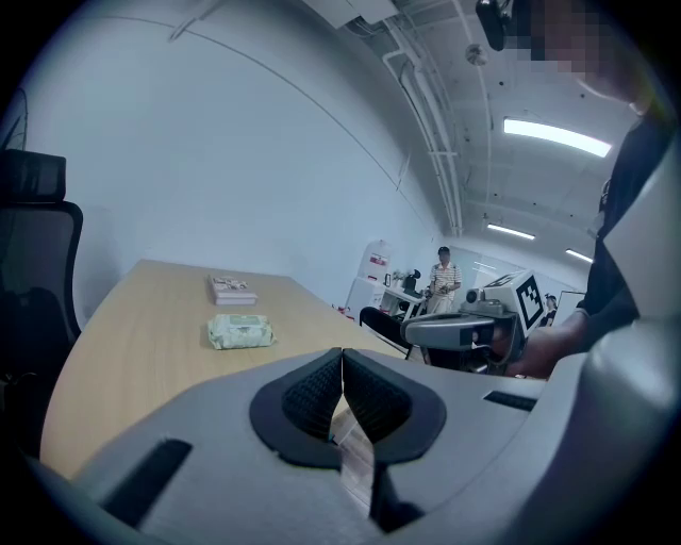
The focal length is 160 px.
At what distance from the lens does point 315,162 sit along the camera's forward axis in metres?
1.129

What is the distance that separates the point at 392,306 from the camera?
3045 millimetres

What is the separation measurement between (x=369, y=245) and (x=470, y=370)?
5.963 feet

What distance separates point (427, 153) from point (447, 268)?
7.333ft

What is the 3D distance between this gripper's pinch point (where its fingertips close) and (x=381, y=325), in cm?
106.3

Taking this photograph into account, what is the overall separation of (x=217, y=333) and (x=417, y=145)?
3.375m

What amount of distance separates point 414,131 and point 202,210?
121.31 inches

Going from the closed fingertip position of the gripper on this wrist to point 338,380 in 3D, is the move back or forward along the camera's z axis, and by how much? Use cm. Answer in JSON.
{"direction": "back", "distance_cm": 2.1}

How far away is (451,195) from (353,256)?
2.660 metres

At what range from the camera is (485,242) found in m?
4.092

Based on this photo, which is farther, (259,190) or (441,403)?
(259,190)

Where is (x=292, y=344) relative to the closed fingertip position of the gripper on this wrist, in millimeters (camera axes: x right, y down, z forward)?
(-165, 188, 369)

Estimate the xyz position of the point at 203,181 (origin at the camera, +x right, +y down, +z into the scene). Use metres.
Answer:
(-0.764, -0.493, 0.667)

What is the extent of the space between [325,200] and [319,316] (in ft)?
3.237

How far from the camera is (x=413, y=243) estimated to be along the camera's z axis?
2.956 m

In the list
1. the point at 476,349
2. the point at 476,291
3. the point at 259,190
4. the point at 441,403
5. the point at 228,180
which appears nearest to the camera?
the point at 441,403

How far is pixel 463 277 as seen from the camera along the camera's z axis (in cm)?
440.8

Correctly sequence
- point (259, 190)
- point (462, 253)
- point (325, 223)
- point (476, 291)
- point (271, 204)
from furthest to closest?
point (462, 253) > point (325, 223) > point (271, 204) > point (259, 190) > point (476, 291)

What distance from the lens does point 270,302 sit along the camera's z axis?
0.710 m

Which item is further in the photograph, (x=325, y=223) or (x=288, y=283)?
(x=325, y=223)

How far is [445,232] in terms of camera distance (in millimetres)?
4906

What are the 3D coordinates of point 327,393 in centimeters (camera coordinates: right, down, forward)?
(-0.8, 6.9, 7.7)

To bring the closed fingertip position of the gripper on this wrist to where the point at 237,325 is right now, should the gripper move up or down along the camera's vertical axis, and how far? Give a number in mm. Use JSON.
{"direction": "down", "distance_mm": 95}

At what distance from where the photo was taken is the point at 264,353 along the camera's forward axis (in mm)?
393

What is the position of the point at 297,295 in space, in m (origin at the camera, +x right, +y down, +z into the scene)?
(-0.255, 0.151, 0.921)

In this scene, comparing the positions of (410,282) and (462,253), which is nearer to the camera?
(410,282)

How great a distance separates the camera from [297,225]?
119.0 centimetres
